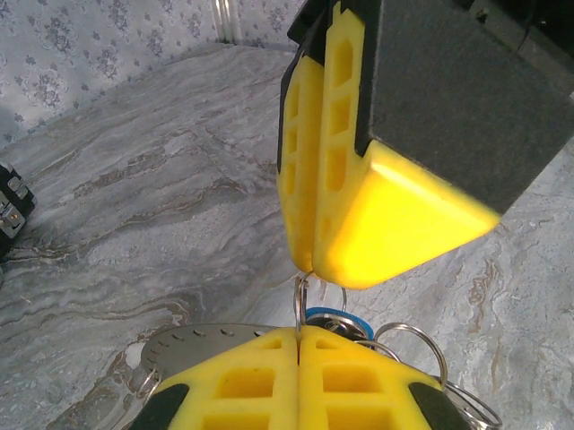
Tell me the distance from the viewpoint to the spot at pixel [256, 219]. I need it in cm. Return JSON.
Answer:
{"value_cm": 35}
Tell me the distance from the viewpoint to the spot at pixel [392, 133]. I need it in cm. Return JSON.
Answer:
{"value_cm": 6}
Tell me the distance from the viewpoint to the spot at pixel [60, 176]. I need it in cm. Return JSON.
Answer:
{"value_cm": 43}
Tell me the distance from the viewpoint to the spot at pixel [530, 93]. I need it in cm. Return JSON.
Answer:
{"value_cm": 7}
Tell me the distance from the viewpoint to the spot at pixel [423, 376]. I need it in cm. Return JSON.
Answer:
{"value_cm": 7}
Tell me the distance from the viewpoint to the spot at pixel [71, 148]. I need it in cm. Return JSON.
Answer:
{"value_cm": 48}
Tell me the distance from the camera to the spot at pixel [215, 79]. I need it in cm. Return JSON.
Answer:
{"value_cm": 62}
